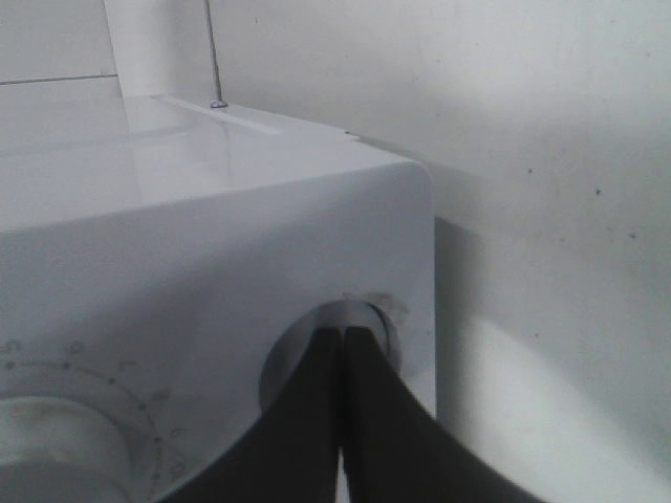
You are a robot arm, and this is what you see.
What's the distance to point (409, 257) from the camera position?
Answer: 11.8 cm
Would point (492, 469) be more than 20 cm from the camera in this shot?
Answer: no
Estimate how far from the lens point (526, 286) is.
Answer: 12.1 cm
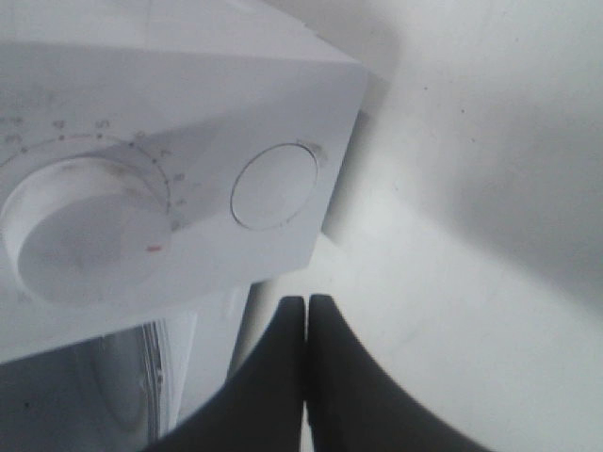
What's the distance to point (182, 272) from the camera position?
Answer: 15.9 cm
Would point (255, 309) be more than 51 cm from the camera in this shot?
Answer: no
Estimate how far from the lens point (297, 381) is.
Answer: 8.2 cm
